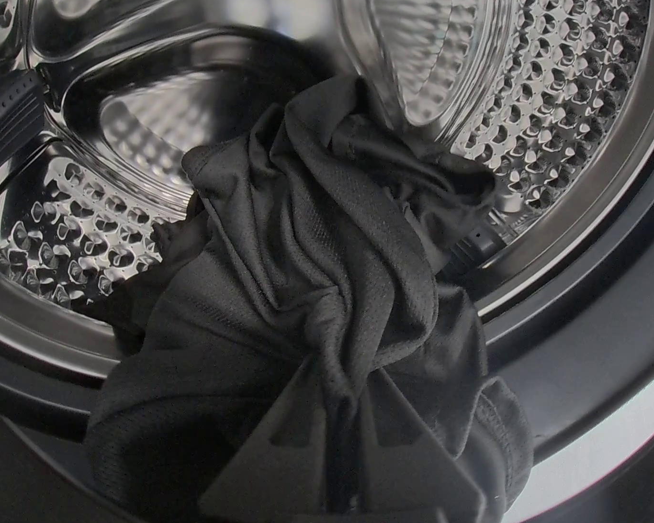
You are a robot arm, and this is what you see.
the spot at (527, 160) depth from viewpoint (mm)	187
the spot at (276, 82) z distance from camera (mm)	179
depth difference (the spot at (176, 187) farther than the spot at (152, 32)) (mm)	140
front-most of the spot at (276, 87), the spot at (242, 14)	spot at (242, 14)
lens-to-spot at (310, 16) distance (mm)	129
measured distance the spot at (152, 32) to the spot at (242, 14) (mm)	74
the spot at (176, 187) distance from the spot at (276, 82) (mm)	167
